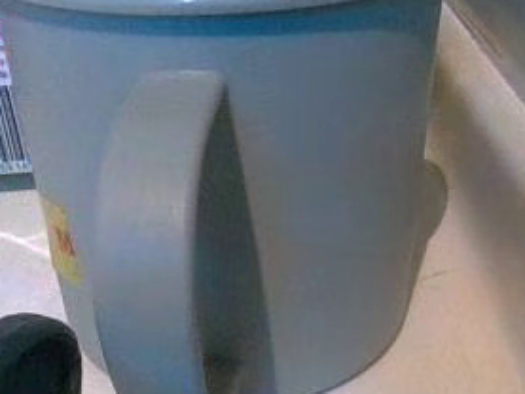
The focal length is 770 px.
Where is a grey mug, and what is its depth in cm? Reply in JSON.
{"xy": [237, 125], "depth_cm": 10.9}
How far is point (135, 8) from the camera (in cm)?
10.2
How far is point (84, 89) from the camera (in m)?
0.113
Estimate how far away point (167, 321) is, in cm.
9.6
